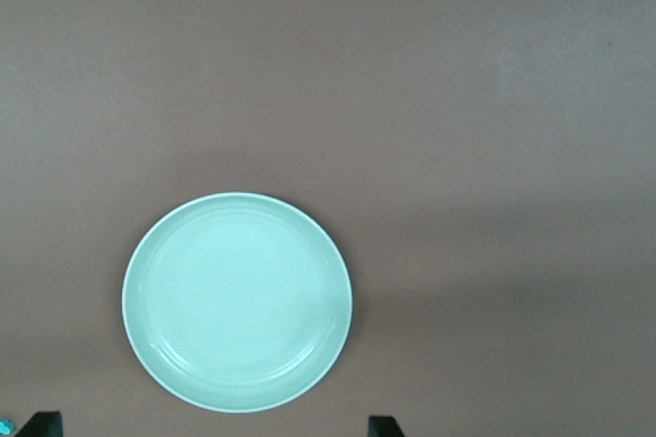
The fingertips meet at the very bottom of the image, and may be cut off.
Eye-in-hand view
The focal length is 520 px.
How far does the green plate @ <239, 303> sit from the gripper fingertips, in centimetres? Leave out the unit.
30.6
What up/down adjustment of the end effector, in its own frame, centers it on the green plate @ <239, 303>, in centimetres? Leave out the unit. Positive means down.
3.5
